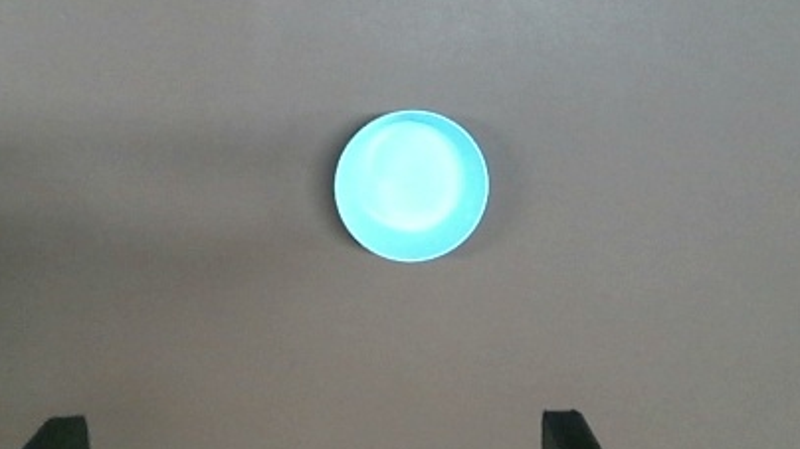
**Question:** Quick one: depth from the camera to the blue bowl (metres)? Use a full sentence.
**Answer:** The camera's distance to the blue bowl comes out to 0.625 m.

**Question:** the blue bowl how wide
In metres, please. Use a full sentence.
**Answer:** The breadth of the blue bowl is about 0.126 m.

